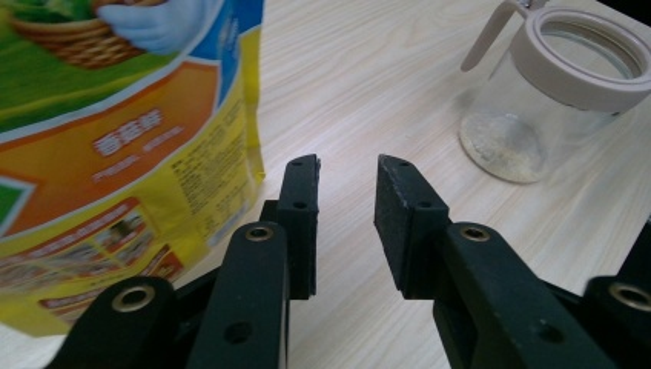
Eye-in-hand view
Say the depth of the spot at (x=594, y=239). Answer in m.
Estimated at 0.232 m.
Can you tell how far the spot at (x=369, y=123) is from the camera (m)?
Its depth is about 0.267 m.
How far away does the spot at (x=99, y=189) sit from the point where this was shot (m)?
The camera is 0.095 m from the spot at (x=99, y=189).
What depth would a depth sensor at the camera report for the spot at (x=241, y=57) (m)?
It's about 0.129 m away.
Pick the farther one: the spot at (x=151, y=280) or the spot at (x=185, y=252).
The spot at (x=185, y=252) is further.
Report the depth value at the spot at (x=373, y=71). Answer in m.
I'd say 0.304 m.
distance the spot at (x=99, y=189) and the spot at (x=594, y=239)
Answer in m.
Somewhere around 0.291 m.
